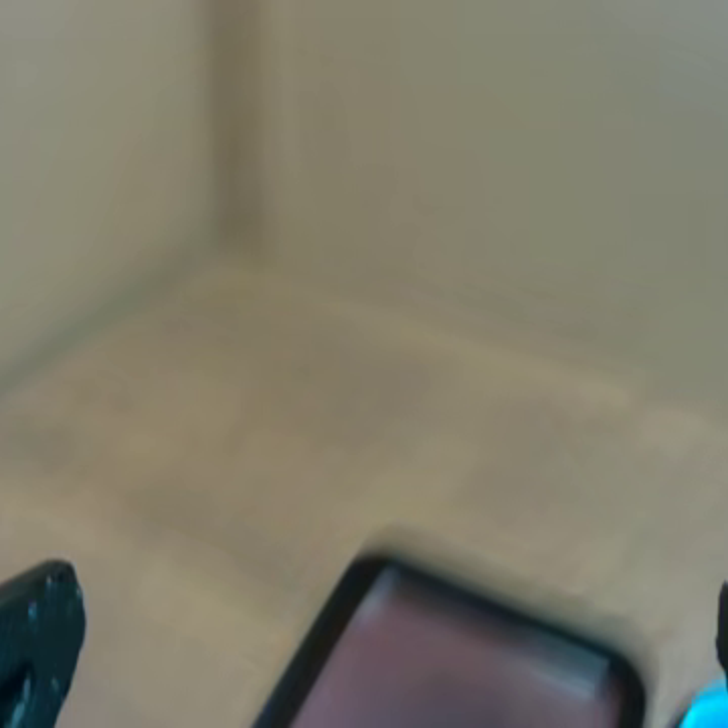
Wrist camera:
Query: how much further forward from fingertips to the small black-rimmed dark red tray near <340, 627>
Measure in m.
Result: 0.228
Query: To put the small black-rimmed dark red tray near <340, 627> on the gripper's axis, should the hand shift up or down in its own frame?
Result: down
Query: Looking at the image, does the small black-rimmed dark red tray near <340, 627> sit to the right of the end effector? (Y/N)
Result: N
